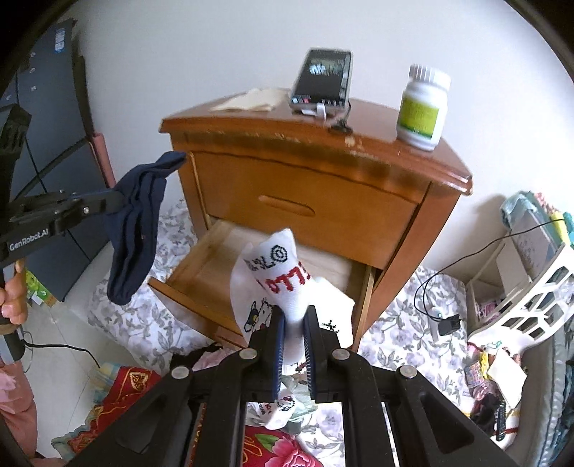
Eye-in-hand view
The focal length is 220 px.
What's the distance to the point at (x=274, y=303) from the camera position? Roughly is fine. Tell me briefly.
The scene depth at the point at (x=274, y=303) is 12 cm.
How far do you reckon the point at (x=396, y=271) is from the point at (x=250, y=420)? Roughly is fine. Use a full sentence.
The distance of the point at (x=396, y=271) from the point at (x=250, y=420) is about 38 cm.
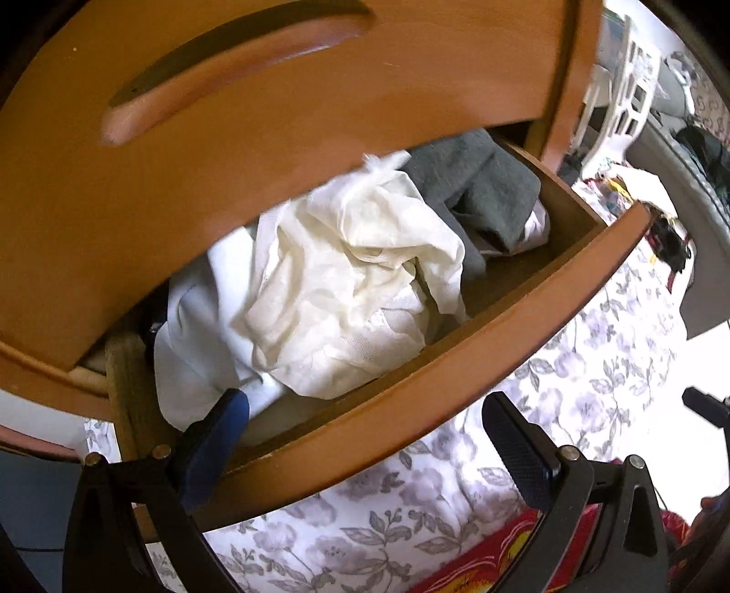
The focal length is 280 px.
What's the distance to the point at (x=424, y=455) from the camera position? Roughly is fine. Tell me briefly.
The scene depth at the point at (x=424, y=455) is 30 cm.
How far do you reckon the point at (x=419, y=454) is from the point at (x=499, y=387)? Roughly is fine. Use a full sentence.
The distance of the point at (x=419, y=454) from the point at (x=499, y=387) is about 13 cm.
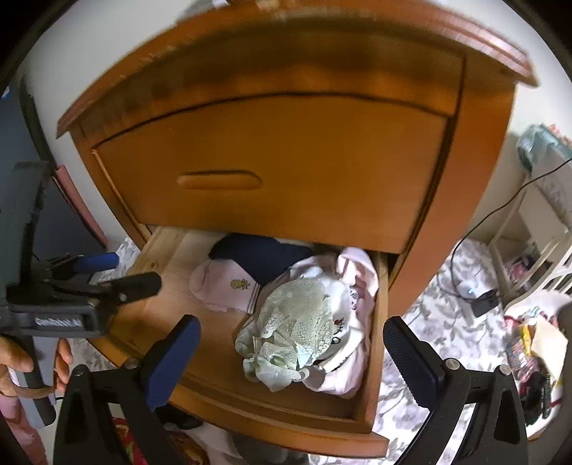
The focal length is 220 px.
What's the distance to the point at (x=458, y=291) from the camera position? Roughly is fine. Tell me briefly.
The scene depth at the point at (x=458, y=291) is 43 cm.
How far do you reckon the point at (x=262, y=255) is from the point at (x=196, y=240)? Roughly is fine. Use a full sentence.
The distance of the point at (x=262, y=255) from the point at (x=196, y=240) is about 15 cm.
